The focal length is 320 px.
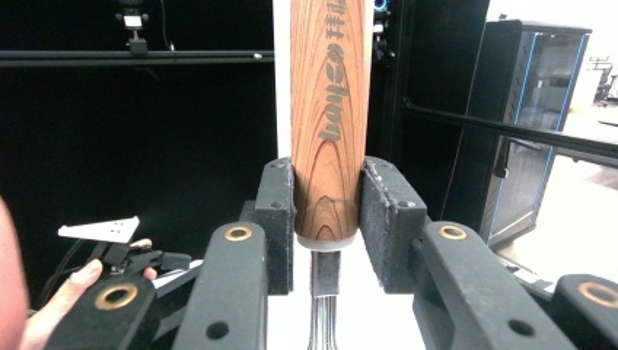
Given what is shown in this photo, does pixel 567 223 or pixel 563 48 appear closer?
pixel 563 48

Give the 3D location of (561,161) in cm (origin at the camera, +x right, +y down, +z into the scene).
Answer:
(242.4, -12.9, 300.5)

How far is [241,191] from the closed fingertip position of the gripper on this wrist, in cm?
128.6

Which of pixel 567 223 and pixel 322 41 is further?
pixel 567 223

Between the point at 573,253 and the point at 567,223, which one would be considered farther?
the point at 567,223

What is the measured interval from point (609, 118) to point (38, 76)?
490.7 cm

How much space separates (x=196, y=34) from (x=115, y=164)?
0.525 metres

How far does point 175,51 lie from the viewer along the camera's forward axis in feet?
3.230

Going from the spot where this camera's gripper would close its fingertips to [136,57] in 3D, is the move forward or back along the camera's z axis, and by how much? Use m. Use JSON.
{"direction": "forward", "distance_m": 0.832}

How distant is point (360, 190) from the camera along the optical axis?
106mm

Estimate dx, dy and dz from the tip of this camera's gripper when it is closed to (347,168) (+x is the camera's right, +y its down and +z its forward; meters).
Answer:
(0.003, -0.008, -0.015)

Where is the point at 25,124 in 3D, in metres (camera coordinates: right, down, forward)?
(-0.837, -0.148, 0.930)

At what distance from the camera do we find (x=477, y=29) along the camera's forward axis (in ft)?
3.789

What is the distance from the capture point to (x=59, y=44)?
36.03 inches

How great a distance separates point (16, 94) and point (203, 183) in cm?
61.1

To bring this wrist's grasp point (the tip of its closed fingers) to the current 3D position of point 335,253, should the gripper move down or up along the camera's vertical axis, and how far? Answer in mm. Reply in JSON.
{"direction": "down", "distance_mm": 20}

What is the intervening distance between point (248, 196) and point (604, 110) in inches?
182.03

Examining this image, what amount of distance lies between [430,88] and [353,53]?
1.399m

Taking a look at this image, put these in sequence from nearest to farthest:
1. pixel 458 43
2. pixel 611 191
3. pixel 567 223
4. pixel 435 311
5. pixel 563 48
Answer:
1. pixel 435 311
2. pixel 458 43
3. pixel 563 48
4. pixel 567 223
5. pixel 611 191

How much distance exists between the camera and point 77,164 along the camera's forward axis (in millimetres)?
1031

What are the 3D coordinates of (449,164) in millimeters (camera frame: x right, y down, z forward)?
(617, -46, 1381)

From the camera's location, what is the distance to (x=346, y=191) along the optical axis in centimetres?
10.0

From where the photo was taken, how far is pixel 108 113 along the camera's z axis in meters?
1.027

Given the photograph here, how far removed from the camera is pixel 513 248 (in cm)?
182.4

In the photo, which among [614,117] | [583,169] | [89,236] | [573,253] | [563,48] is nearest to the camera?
[89,236]

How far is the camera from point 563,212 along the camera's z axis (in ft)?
7.270

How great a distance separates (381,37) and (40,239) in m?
1.467
